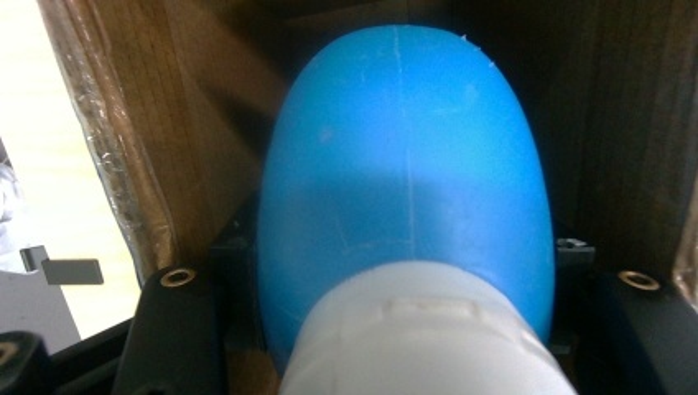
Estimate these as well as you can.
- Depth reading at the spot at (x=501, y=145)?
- 7.3 centimetres
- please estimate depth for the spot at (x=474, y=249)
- 6.9 centimetres
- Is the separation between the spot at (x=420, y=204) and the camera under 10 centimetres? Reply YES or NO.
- YES
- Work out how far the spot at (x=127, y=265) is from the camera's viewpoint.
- 27.4 centimetres
